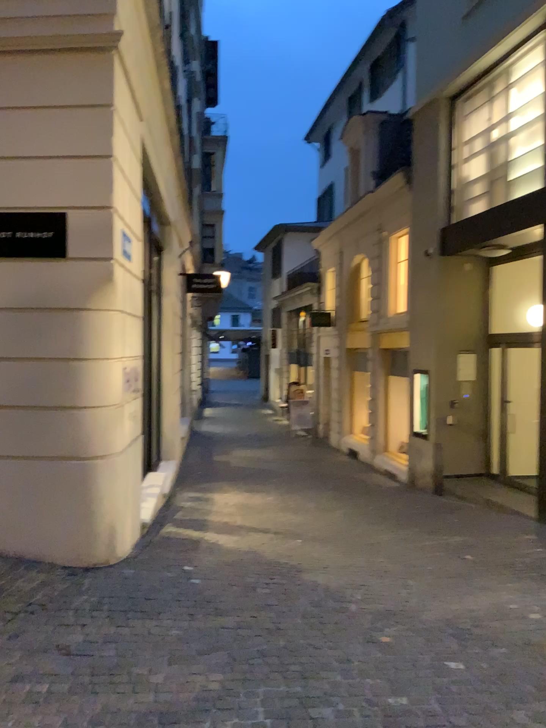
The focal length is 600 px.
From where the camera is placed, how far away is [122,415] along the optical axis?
475 centimetres

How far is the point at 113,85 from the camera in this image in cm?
455

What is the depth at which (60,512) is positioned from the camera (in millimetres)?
4602

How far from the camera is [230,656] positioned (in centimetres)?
322

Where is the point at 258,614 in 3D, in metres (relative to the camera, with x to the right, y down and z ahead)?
(-0.08, 1.64, 3.83)

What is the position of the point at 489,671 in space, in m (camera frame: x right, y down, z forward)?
(1.13, 1.64, 3.14)

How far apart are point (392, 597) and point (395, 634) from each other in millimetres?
737

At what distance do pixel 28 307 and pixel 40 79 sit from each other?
1721 mm

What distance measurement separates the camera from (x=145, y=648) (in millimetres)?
3254

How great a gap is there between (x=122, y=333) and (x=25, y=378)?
809mm

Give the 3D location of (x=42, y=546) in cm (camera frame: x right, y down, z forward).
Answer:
(-175, 145, 460)

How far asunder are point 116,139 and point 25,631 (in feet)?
11.2

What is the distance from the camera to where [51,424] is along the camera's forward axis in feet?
15.1

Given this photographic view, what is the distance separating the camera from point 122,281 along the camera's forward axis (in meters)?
4.62

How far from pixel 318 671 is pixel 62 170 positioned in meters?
3.82

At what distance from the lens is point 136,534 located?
196 inches

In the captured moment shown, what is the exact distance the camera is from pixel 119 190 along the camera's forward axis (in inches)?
180
